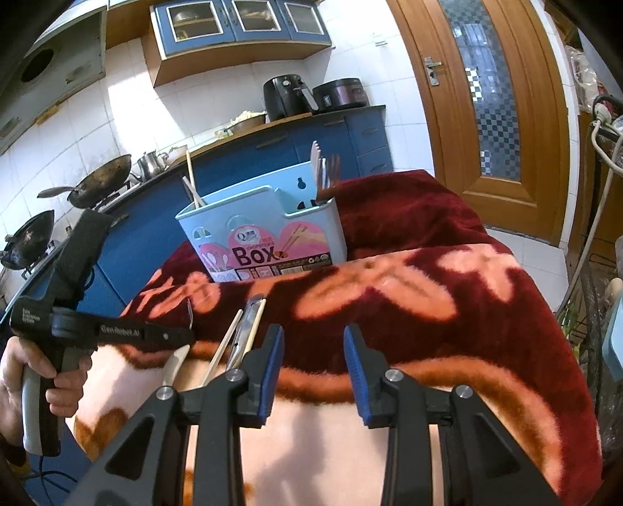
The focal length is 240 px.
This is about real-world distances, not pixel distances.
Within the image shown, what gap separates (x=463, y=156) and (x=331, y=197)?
4.303 ft

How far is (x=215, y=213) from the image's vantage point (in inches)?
9.51

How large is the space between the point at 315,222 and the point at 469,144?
4.312ft

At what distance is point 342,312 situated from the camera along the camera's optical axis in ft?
0.646

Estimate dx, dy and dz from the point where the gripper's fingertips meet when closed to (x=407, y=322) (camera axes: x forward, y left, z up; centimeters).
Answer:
(3.8, -7.1, -0.3)

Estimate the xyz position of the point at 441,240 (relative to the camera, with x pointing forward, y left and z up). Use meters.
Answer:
(0.252, -0.153, 0.035)

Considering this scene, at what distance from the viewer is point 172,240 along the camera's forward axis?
673mm

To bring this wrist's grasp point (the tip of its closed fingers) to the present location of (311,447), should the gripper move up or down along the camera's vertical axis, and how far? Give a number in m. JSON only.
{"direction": "down", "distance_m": 0.066}

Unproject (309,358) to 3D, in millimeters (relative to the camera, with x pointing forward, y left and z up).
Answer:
(167, 2, -65)

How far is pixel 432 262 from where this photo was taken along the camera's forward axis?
0.207m

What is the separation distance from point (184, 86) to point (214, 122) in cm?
30.7

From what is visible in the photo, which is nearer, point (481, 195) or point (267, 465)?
point (267, 465)

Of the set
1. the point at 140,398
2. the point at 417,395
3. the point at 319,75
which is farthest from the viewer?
the point at 319,75

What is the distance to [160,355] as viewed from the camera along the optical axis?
215 mm

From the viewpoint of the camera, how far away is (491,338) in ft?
0.417

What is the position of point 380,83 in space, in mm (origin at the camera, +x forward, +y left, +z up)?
(1091, -418, 1144)

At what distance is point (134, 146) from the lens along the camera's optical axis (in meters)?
0.816

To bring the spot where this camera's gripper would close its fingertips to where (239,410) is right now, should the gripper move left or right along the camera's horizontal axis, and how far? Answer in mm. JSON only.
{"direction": "left", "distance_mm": 25}

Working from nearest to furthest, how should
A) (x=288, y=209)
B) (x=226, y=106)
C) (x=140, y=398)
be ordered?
(x=140, y=398) < (x=288, y=209) < (x=226, y=106)

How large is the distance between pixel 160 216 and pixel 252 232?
0.572 m

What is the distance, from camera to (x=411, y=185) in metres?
0.379

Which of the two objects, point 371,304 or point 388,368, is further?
point 371,304

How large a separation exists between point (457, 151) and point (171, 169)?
4.572 ft

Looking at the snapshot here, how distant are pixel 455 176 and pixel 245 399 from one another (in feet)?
4.993

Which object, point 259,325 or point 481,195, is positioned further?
point 481,195

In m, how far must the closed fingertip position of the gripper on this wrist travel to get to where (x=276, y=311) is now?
0.099

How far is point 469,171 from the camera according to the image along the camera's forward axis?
3.524 feet
